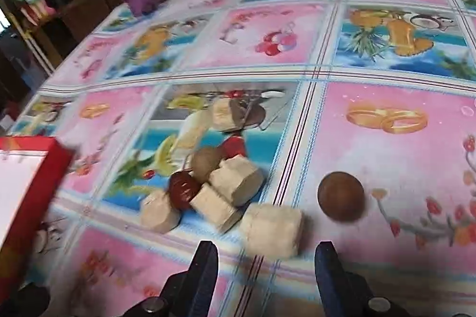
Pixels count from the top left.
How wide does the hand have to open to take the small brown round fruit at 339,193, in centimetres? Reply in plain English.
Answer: Edge to edge, the small brown round fruit at 339,193 spans 2.3 centimetres.
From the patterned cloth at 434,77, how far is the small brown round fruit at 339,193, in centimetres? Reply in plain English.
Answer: The patterned cloth at 434,77 and the small brown round fruit at 339,193 are 13.1 centimetres apart.
